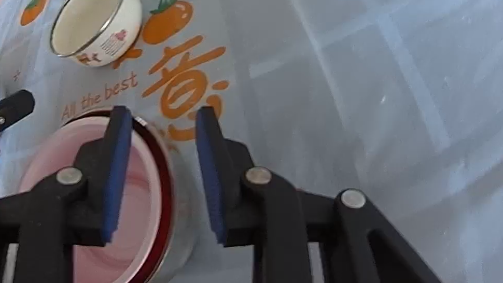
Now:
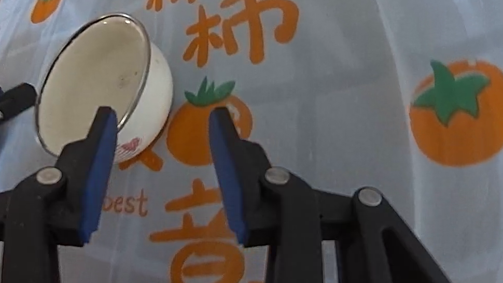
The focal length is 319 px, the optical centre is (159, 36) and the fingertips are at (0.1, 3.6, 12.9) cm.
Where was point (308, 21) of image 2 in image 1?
out of view
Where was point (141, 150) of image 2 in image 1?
[126, 48]
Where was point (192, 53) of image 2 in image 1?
out of view
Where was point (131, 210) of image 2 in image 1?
[126, 87]
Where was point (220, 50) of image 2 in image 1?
out of view
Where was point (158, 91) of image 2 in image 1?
[133, 6]
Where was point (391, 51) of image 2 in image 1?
out of view
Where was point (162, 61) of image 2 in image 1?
out of view
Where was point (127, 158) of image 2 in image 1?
[119, 55]
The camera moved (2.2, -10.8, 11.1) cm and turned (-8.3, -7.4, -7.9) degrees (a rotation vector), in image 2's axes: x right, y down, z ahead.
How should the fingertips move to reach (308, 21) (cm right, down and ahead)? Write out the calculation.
Same point in image 1: out of view, so can't triangulate
Depth by eye ≈ 17.8 cm
Right of the camera ≈ 9.0 cm
Down from the camera ≈ -0.9 cm
Offset = (right, down, depth) - fingertips = (9.0, -0.9, 17.8) - (0.1, 3.6, 12.9) = (8.9, -4.5, 4.9) cm
If I closed now, would that point be between the fingertips? no
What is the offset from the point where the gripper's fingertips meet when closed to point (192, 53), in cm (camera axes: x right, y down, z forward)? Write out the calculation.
Same point in image 1: out of view, so can't triangulate
Depth by eye ≈ 22.3 cm
Right of the camera = (x - centre x) × depth / focal length = (192 - 159) × 22.3 / 319 = 2.3 cm
Down from the camera = (y - centre y) × depth / focal length = (53 - 36) × 22.3 / 319 = 1.2 cm
Offset = (right, down, depth) - fingertips = (2.3, 1.2, 22.3) - (0.1, 3.6, 12.9) = (2.2, -2.4, 9.4) cm
If I closed now, would that point be between the fingertips? no
